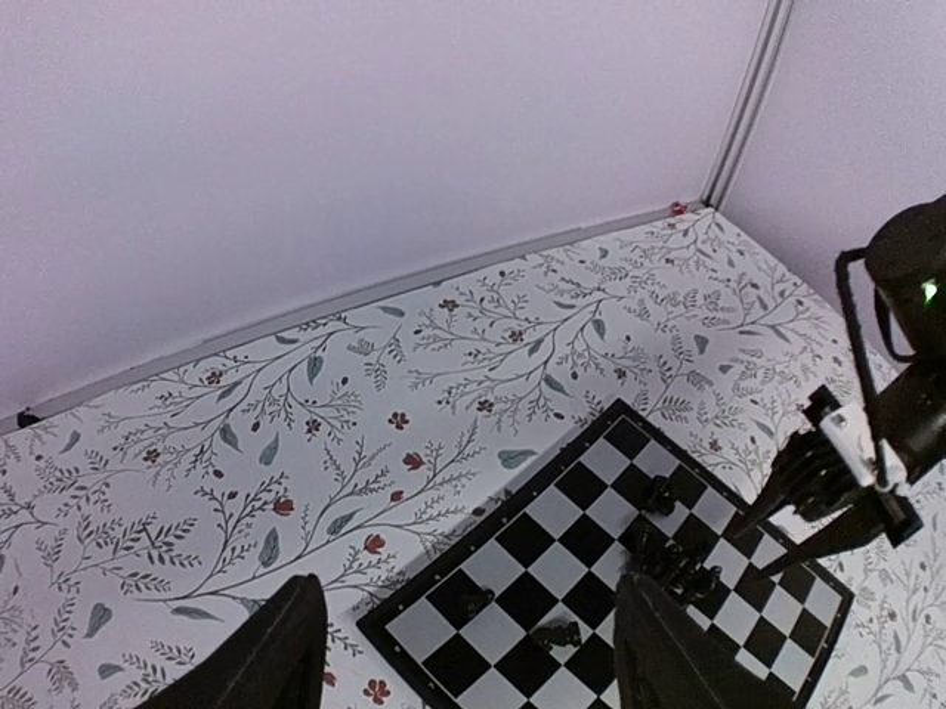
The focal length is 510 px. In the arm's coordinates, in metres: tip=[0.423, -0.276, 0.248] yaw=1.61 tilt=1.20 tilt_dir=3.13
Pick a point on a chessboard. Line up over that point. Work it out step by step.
Chessboard: at (537, 569)
Where the gripper would land: (430, 688)
Gap right in the picture ≈ 0.070 m
Gap up in the picture ≈ 0.082 m
Picture right, in the arm's axes = (cos(yaw), sin(yaw)) = (cos(1.61), sin(1.61)) = (-0.039, 0.999)
Picture up, in the arm's axes = (-sin(yaw), cos(yaw)) = (-0.999, -0.039)
Move = gap right * picture right + gap up * picture up = 0.070 * (-0.039, 0.999) + 0.082 * (-0.999, -0.039) = (-0.085, 0.067) m
New position = tip + move = (0.423, -0.276) + (-0.085, 0.067) = (0.338, -0.209) m
Distance to move = sqrt((-0.085)^2 + 0.067^2) = 0.108 m
Lined up before the move (within 0.02 m)? 0.108 >= 0.02, so no
